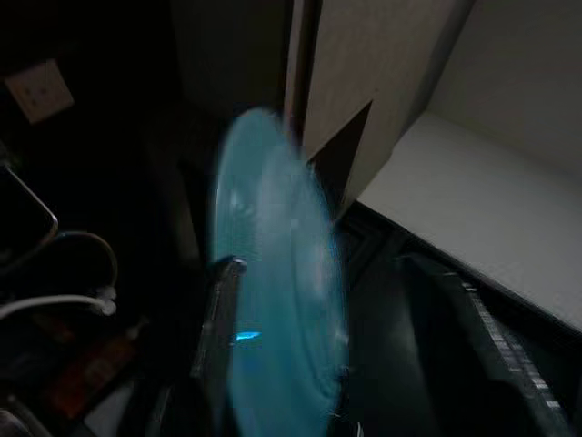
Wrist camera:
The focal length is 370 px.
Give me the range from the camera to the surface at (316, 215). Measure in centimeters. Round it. I'd say 31 cm.
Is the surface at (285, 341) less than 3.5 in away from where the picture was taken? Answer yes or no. No
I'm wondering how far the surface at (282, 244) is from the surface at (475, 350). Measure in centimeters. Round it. It's about 14 cm.
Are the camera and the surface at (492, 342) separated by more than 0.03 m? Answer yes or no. Yes
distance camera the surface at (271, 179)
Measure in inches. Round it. 8 in from the camera.
